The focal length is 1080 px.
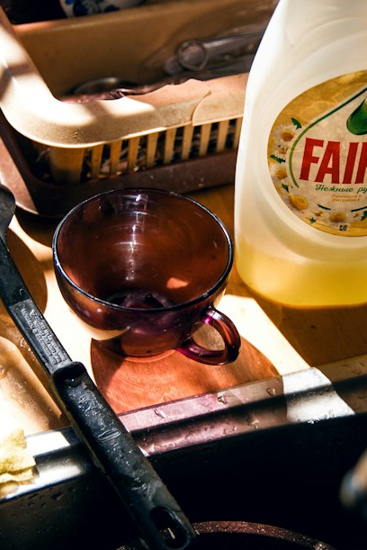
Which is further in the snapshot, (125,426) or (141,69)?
(141,69)

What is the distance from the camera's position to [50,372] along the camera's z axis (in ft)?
2.32

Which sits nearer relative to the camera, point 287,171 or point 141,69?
point 287,171

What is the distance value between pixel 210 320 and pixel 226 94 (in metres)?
0.18

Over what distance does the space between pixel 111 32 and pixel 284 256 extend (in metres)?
0.28

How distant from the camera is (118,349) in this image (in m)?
0.79

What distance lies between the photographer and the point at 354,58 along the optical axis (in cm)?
69

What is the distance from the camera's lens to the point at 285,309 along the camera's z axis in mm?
837

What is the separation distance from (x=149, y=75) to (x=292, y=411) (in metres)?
0.36

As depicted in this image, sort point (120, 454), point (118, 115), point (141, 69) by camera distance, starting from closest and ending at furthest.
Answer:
point (120, 454) < point (118, 115) < point (141, 69)

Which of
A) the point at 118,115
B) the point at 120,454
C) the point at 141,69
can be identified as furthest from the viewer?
the point at 141,69

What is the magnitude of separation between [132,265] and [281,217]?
13cm

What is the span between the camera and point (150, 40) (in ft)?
3.17

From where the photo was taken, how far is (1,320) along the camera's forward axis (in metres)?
0.81

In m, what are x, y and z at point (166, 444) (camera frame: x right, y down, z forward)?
(-0.01, 0.11, 0.73)

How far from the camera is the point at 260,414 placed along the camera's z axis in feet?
2.48

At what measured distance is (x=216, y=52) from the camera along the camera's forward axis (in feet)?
3.14

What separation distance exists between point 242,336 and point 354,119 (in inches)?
7.6

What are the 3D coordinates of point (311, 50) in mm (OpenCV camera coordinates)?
(83, -144, 695)

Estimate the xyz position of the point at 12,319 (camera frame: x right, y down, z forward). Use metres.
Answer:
(-0.12, 0.03, 0.77)

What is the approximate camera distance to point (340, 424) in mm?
762

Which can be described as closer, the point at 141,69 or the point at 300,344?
the point at 300,344

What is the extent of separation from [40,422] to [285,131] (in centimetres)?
26
